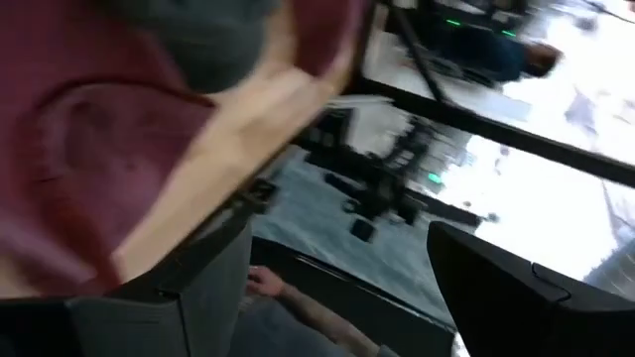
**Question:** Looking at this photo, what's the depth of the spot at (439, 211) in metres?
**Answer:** 3.192 m

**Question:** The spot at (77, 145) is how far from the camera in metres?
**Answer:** 0.221 m

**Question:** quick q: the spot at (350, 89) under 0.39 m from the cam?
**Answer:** nope

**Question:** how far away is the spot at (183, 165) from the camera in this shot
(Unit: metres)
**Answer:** 0.353 m

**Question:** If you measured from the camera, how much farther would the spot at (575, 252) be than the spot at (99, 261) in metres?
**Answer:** 2.640 m

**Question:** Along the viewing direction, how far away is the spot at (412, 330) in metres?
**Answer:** 2.126 m

